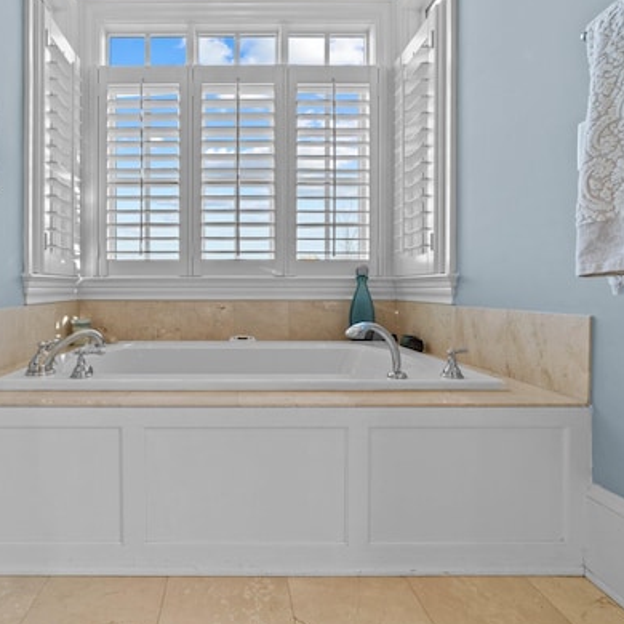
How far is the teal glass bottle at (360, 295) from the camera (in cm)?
267.4
